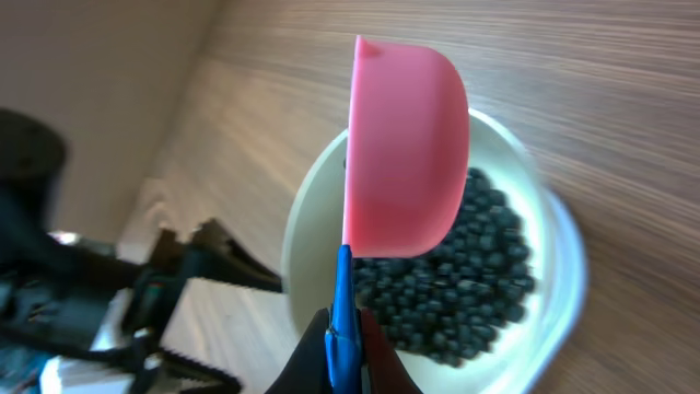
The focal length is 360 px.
(1) What's the z-distance of the spot at pixel column 573, row 361 from the camera? (in cm)
Solution: 20.7 cm
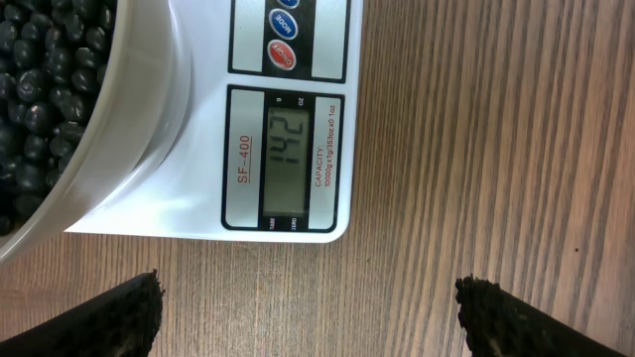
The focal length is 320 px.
(2) What's the z-distance of the spot at pixel column 46, row 97 from the camera? (in cm)
Solution: 10.9 cm
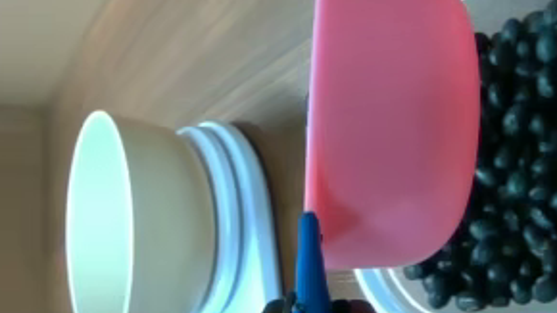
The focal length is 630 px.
(3) What's the z-distance of the spot at pixel column 540, row 114 from the camera? (in cm)
Solution: 19.3 cm
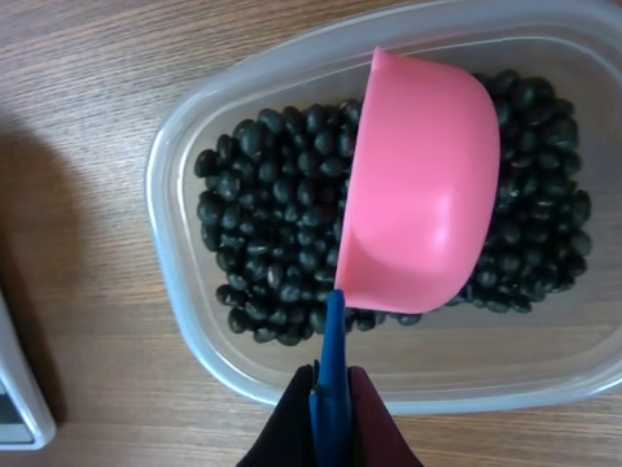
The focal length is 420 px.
(4) What's the z-distance of the spot at pixel column 122, row 91 from the camera? (in cm)
Solution: 22.1 cm
